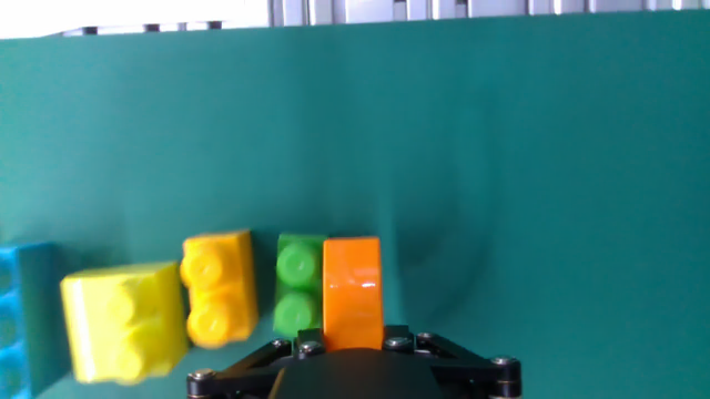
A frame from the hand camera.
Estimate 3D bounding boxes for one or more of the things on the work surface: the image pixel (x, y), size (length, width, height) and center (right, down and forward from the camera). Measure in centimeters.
1. yellow toy block: [216, 269]; [6.3, 3.3, 5.7]; [-8.0, 5.1, 30.8] cm

